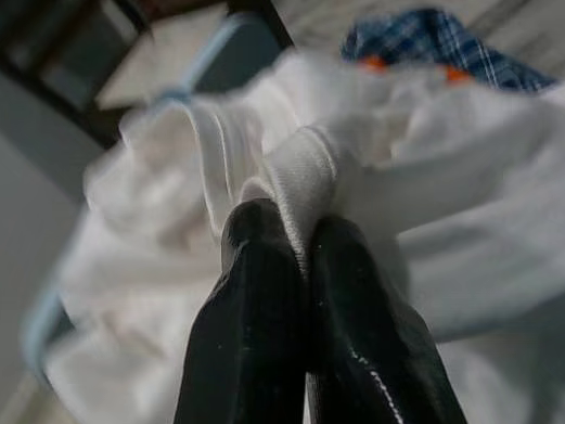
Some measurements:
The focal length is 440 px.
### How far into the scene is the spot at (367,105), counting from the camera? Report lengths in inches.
5.7 inches

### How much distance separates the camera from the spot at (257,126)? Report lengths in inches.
5.6 inches

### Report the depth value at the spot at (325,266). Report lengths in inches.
2.8 inches

